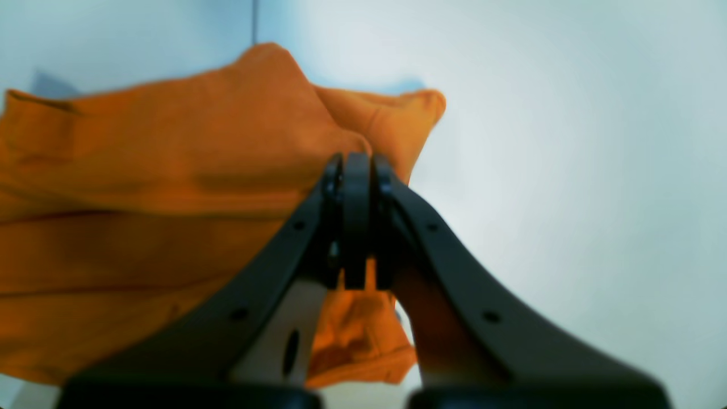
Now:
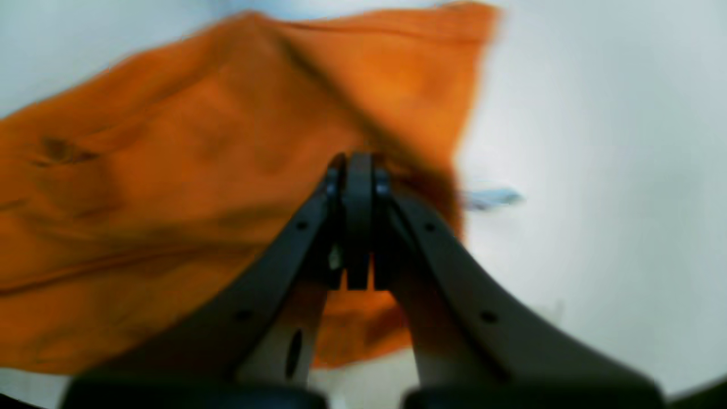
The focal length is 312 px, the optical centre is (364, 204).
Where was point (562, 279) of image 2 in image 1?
hidden
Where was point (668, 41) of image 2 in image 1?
[570, 207]
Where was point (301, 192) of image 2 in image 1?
hidden
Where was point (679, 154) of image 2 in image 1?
[569, 284]
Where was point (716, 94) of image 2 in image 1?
[597, 247]
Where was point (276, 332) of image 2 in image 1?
on the gripper
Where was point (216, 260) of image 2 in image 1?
hidden
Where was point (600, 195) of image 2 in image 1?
hidden
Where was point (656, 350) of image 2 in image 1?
out of view
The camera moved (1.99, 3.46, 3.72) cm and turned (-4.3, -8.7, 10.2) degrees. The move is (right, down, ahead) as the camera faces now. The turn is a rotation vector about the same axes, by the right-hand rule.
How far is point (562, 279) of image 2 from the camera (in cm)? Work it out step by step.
Match in image 1: hidden, so can't triangulate
Depth by eye ≈ 16.4 cm
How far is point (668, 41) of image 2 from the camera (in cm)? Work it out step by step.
Match in image 1: (570, 207)
Lens distortion: small
With the camera's turn undone = (570, 207) rotated by (4.3, 8.7, -10.2) degrees = (642, 137)
Disparity in y = 137 - 41 = 96 px
Pixels from centre = 137 - 204 = -67 px
Depth = (focal length × move down - pixels from centre × move ahead) / disparity = (312 × 3.46 - (-67) × 3.72) / 96 = (1079.52 - (-249.24)) / 96 = 1328.76 / 96 = 13.8 cm
